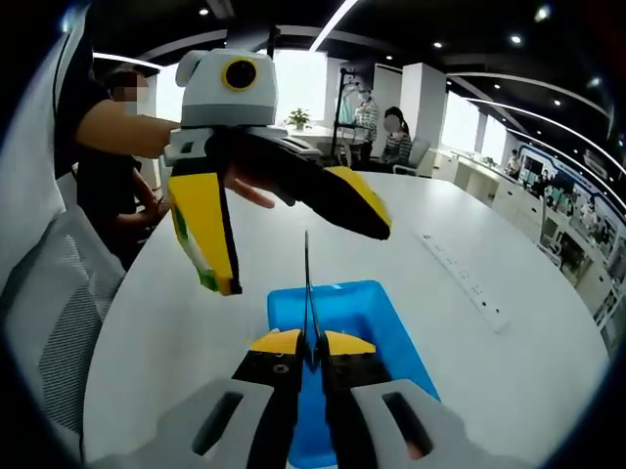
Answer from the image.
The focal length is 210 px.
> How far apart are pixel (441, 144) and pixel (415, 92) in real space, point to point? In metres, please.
1.563 m
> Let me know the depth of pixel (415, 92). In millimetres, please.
2935 mm
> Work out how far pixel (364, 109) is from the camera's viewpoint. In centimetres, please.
194.7 cm
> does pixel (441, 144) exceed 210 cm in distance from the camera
yes
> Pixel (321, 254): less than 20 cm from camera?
no
